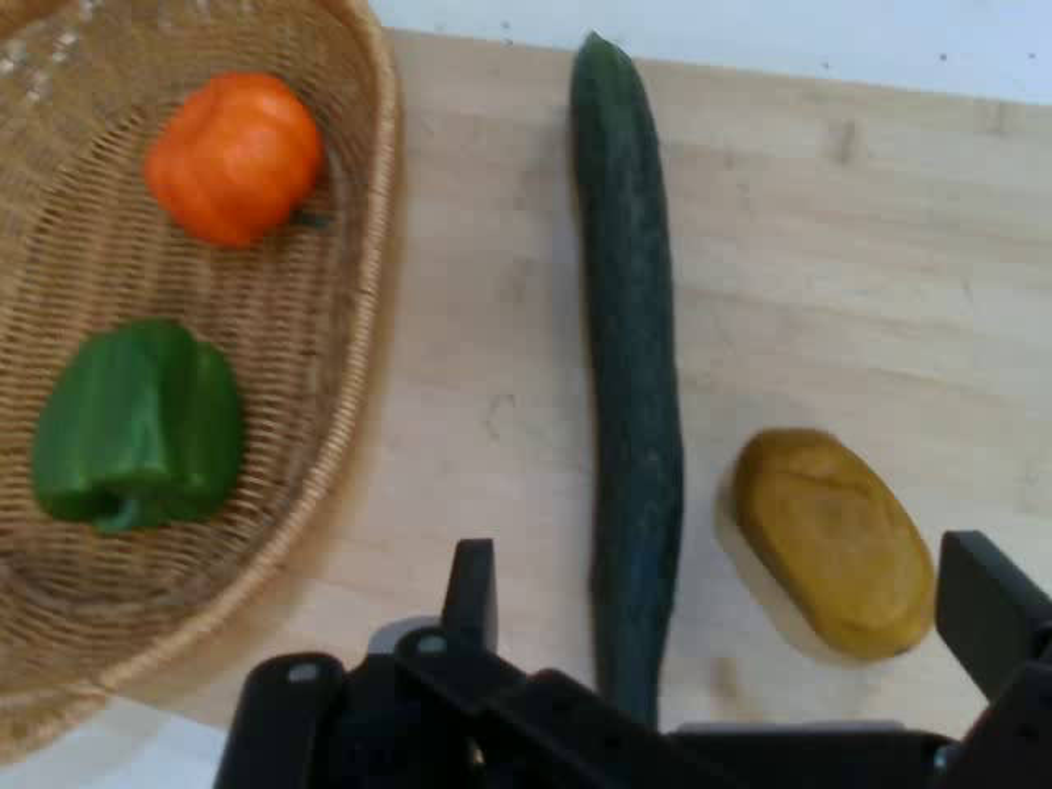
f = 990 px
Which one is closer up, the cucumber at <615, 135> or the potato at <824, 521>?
the potato

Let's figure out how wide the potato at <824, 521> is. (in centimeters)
5.0 centimeters

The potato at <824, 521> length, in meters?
0.091 meters

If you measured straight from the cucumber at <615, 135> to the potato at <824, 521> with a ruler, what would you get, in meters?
0.189 meters

